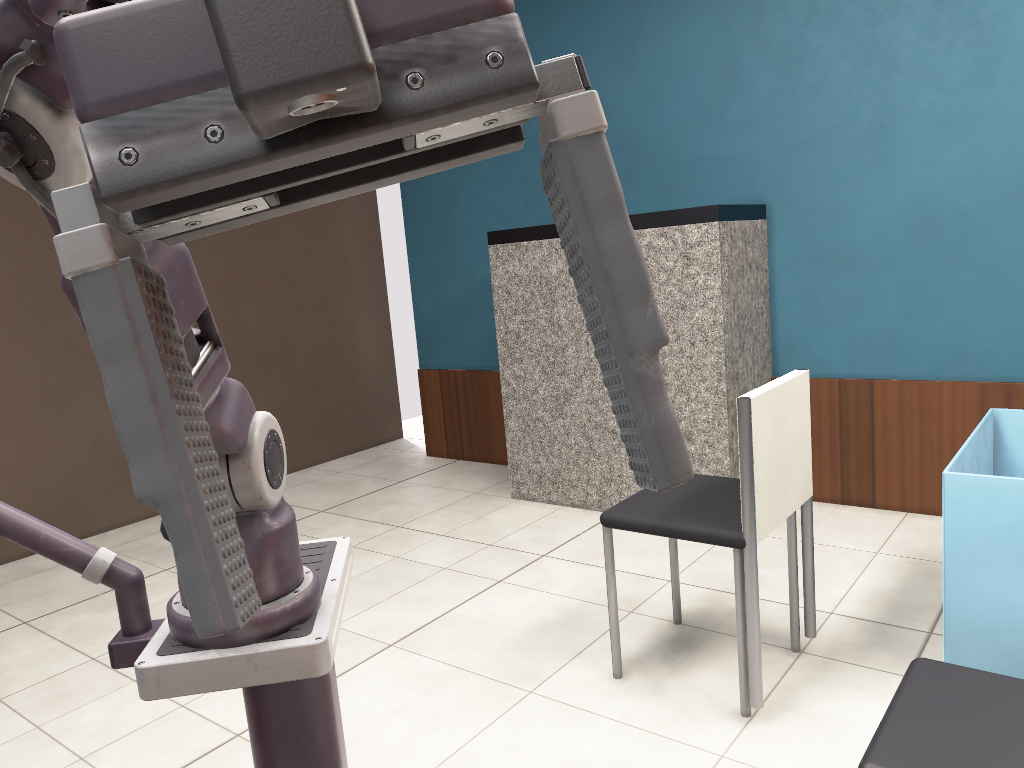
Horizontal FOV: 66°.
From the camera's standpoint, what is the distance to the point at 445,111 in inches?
7.79

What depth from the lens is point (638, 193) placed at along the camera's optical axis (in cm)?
410.7

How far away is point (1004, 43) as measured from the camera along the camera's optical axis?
3.05 m

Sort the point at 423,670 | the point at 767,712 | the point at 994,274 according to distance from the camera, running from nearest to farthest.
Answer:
the point at 767,712 → the point at 423,670 → the point at 994,274

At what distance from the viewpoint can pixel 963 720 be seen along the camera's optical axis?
0.71 m

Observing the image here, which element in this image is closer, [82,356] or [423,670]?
[423,670]

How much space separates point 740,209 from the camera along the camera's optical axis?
3.48 m

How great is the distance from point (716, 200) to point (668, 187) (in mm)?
268

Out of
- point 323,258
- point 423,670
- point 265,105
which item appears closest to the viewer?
point 265,105

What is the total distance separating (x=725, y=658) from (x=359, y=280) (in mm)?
3998

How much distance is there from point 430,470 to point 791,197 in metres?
2.67

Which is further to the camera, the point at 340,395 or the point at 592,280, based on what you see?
the point at 340,395

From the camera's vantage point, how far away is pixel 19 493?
3.98m

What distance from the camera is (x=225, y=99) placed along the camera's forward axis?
193 millimetres

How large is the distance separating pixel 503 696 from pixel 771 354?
2.23m

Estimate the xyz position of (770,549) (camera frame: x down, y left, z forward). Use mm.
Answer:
(682, -1066, 3270)

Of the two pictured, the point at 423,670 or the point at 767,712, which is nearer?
the point at 767,712

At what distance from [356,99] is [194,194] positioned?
0.188 feet

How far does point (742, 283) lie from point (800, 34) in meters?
1.12

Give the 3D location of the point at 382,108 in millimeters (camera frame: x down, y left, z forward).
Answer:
(-68, 32, 196)

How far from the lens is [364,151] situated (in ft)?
0.71

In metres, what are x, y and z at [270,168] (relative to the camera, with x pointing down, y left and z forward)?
(-0.054, 0.060, 0.198)

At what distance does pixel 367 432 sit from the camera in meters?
5.77
